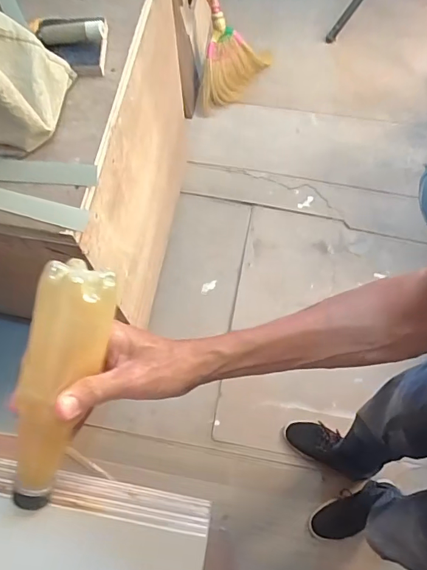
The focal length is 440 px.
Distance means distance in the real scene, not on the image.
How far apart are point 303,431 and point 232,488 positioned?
0.280 m

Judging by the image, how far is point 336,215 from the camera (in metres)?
1.662

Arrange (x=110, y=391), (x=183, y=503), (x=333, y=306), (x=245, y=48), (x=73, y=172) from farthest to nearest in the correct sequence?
(x=245, y=48)
(x=73, y=172)
(x=333, y=306)
(x=183, y=503)
(x=110, y=391)

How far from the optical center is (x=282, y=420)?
4.439ft

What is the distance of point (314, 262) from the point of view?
5.194 ft

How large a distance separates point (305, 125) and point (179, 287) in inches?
32.36

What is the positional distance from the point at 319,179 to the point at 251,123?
0.346 metres

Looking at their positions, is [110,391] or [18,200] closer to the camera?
[110,391]

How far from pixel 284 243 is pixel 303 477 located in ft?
2.602

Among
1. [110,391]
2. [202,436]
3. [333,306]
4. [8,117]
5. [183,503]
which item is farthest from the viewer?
[202,436]

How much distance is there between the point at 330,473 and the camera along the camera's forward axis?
131.5 centimetres

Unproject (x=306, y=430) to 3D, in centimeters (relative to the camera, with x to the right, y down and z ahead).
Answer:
(28.4, 45.2, 132.7)

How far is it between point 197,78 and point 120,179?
3.252 feet

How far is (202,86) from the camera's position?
1724 millimetres

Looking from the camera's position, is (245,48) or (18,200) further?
(245,48)

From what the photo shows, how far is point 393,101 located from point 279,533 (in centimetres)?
165.3

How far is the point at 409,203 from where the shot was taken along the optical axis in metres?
1.666

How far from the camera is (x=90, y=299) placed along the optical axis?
0.292 meters

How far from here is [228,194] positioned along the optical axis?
1.669m

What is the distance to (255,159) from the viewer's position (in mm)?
1733

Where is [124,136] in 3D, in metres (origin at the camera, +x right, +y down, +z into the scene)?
(-0.170, -0.276, 0.863)

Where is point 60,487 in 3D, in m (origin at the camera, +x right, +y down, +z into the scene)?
(-0.132, 0.176, 0.367)

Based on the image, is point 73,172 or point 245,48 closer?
point 73,172
